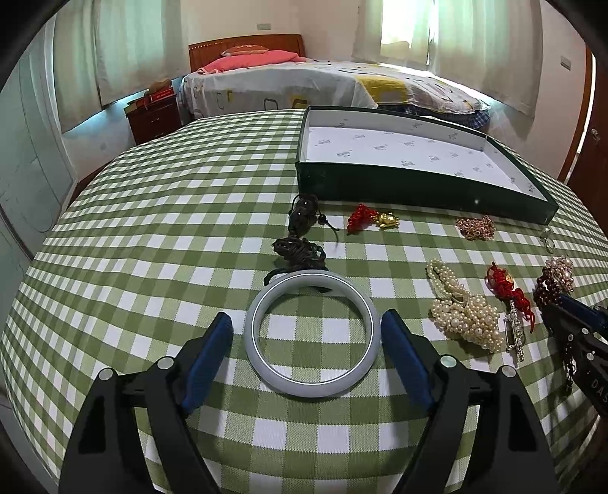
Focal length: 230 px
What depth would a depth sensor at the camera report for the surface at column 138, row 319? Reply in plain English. Looks like 4.6 in.
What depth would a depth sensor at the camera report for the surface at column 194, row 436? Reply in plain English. Looks like 3.0 in.
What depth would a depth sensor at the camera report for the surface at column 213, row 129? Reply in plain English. Looks like 13.8 in.
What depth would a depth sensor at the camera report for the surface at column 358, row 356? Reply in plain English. Looks like 4.2 in.
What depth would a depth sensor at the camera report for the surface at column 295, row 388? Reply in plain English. Looks like 3.7 in.
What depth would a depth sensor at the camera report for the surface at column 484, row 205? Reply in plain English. Looks like 6.9 in.
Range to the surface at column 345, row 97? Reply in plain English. About 19.9 in.
